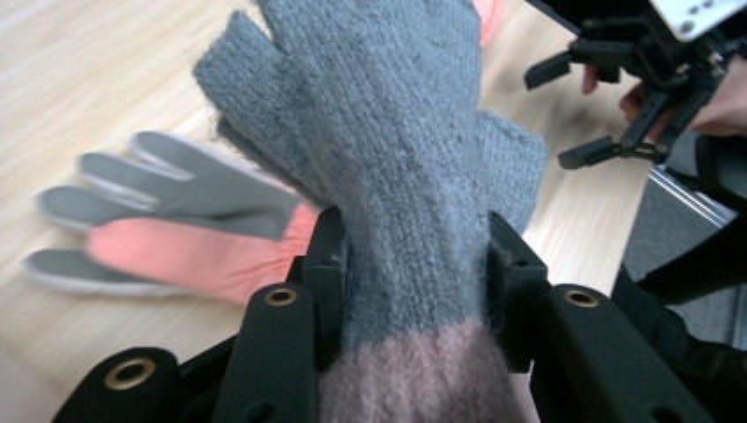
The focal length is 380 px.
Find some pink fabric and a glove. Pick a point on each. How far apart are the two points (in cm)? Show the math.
Pink fabric: pixel (214, 261), depth ≈ 21.8 cm
Glove: pixel (192, 228), depth ≈ 22.1 cm
Offset across the image ≈ 2.3 cm
Depth offset = 22.1 − 21.8 = 0.3 cm
Straight-line distance = √(offset across the image² + depth offset²) = √(2.3² + 0.3²) = 2.3 cm
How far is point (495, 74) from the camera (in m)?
0.394
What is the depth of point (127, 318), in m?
0.237
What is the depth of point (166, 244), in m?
0.211
